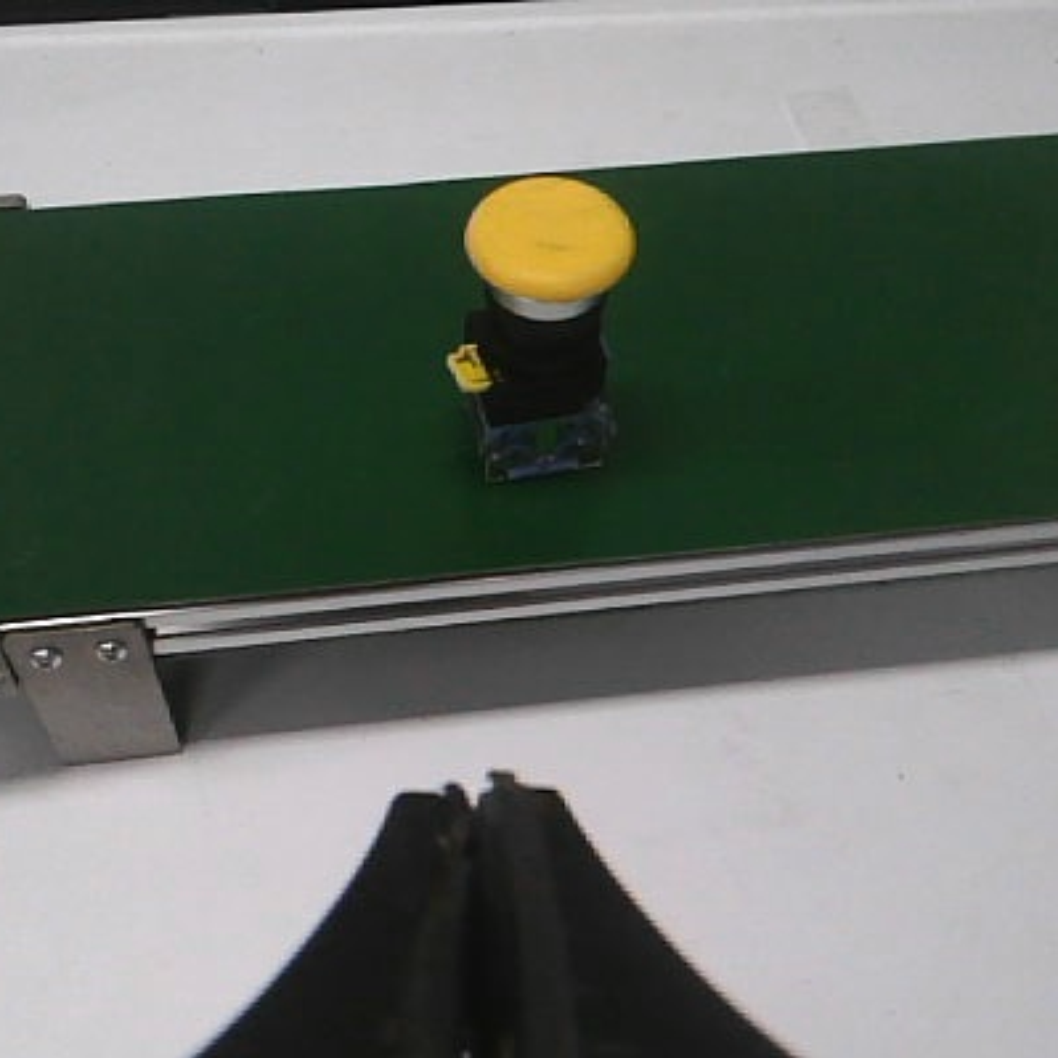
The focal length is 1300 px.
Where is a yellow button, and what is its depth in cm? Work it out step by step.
Position in the image: (544, 237)
Edge pixels: (465, 239), (635, 239)
Span in pixels = 635 - 465 = 170 px
True span ~ 3.8 cm
Depth = focal length * true span / span in pixels = 1300 * 3.8 / 170 = 29.1 cm
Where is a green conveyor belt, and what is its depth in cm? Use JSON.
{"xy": [139, 404], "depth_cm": 35.4}
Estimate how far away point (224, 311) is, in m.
0.374
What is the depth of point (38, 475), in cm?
33.8
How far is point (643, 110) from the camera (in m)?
0.542
